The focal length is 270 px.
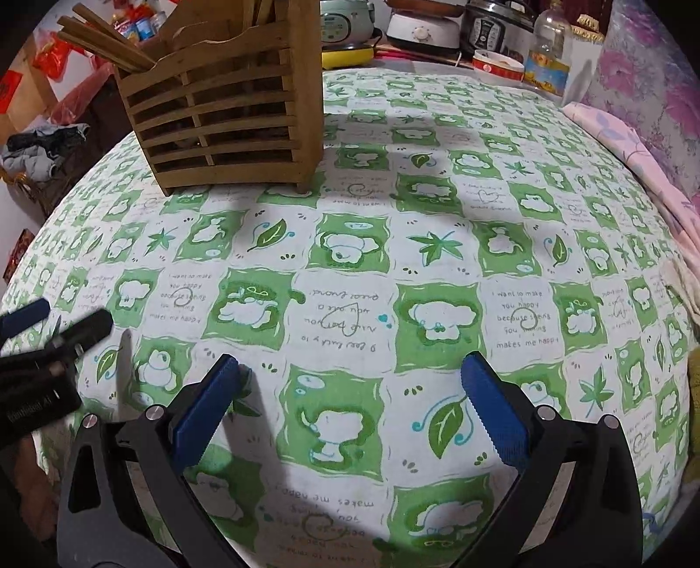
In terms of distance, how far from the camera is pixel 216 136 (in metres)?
0.151

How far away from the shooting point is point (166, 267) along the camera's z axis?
144 mm

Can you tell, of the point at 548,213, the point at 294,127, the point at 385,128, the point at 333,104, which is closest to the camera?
the point at 294,127

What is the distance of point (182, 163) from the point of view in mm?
170

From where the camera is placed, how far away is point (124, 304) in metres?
0.128

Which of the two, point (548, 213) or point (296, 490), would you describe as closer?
point (296, 490)

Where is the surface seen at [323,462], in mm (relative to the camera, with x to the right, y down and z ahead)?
(-11, 72, 88)

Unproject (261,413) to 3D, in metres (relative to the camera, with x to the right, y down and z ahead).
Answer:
(-0.038, 0.057, 0.100)

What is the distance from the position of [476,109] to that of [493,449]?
0.377 meters

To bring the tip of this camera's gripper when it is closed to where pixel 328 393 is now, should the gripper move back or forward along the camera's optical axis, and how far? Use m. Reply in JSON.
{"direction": "back", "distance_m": 0.024}

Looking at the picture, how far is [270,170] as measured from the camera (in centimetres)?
16.8

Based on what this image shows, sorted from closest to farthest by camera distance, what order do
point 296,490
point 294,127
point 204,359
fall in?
1. point 296,490
2. point 204,359
3. point 294,127

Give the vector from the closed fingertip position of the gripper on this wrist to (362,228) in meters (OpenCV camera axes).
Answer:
(0.006, -0.066, 0.026)

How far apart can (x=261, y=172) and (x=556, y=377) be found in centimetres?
21.7

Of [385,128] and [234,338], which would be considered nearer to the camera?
[234,338]

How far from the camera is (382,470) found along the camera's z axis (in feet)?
0.280

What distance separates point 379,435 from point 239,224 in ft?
0.478

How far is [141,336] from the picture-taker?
4.62 inches

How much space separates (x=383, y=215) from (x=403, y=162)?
66 mm

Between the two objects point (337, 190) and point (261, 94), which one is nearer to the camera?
point (261, 94)

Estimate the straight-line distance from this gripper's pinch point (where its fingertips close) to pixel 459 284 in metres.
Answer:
0.065

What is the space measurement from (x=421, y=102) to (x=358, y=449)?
359 mm

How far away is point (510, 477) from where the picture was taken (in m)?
0.076

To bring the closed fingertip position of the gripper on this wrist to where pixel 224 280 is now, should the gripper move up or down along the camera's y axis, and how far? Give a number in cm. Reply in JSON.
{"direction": "up", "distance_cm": 3.6}

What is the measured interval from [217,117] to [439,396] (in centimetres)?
20.3

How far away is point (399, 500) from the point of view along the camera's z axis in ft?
0.254

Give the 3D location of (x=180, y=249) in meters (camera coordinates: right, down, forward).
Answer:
(-0.113, -0.020, 0.152)
